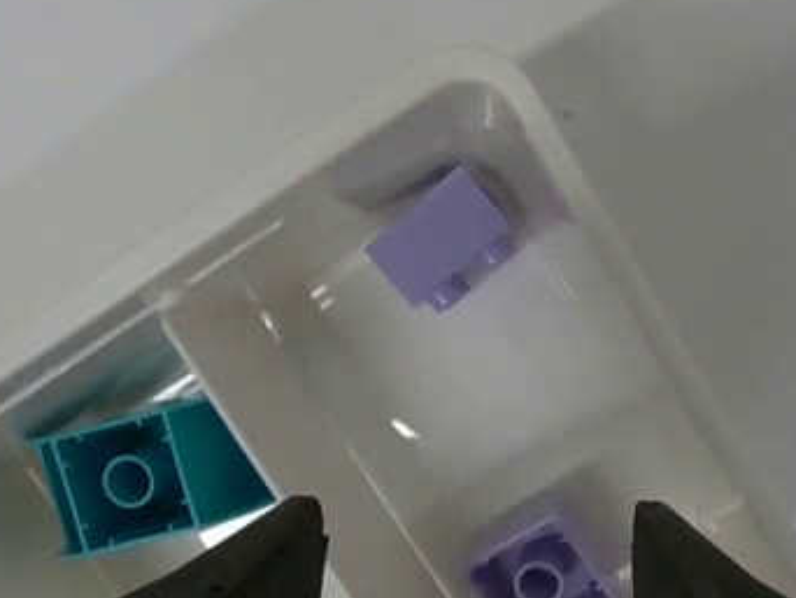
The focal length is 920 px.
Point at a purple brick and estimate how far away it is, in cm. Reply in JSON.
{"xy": [450, 238], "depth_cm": 22.3}
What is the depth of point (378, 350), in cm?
26.1
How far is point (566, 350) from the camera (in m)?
0.259
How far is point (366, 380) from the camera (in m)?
0.263
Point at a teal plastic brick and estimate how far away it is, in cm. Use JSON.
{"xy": [159, 471], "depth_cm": 22.8}
